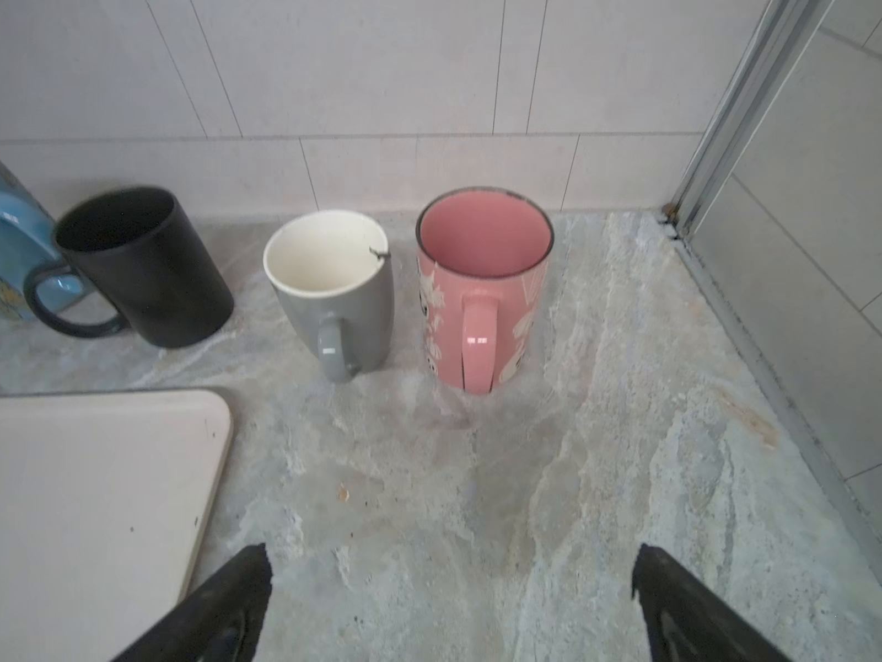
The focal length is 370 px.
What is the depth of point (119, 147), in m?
0.403
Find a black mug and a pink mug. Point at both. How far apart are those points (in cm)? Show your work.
Black mug: pixel (165, 256), depth ≈ 27.6 cm
Pink mug: pixel (484, 233), depth ≈ 27.4 cm
Difference across the image ≈ 23.7 cm
Depth difference = 27.6 - 27.4 = 0.2 cm
Distance = √(difference across the image² + depth difference²) = √(23.7² + 0.2²) = 23.7 cm
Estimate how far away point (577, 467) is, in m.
0.269
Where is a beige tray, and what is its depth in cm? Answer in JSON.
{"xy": [76, 481], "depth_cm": 25.7}
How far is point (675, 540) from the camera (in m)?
0.241
